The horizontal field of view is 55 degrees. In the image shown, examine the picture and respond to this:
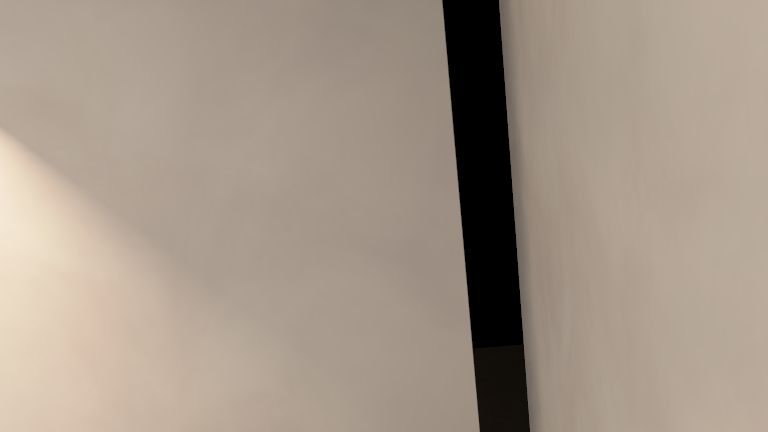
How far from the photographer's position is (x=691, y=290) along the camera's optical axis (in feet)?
1.56

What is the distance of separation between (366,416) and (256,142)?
25.19 inches

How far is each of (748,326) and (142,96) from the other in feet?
4.40

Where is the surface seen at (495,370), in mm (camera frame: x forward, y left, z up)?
(3323, -503, -698)

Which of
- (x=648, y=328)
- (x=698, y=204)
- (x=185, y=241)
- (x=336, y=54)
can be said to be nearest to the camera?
(x=698, y=204)

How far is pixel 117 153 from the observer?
1528 millimetres

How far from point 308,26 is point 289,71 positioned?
0.10m

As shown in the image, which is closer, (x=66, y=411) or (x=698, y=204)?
(x=698, y=204)

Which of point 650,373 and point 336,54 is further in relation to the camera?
point 336,54

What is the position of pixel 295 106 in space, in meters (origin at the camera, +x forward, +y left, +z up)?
(1.485, 0.178, 0.221)

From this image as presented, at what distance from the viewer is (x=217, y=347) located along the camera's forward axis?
1.60 meters

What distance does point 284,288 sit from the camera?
5.136 ft

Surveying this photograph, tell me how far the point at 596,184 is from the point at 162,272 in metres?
1.09

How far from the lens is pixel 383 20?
144.0 centimetres

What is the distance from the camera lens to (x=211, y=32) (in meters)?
1.47

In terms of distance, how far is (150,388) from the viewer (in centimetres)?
163.3

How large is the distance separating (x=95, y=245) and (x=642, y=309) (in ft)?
4.18

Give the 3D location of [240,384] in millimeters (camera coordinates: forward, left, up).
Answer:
(1617, 315, -370)

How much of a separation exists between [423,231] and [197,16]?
0.62m

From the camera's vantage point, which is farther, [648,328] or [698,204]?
[648,328]

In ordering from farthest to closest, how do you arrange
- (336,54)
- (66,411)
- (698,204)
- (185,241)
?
(66,411) → (185,241) → (336,54) → (698,204)

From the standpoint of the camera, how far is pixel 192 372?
5.310 ft

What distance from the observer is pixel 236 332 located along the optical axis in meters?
1.59
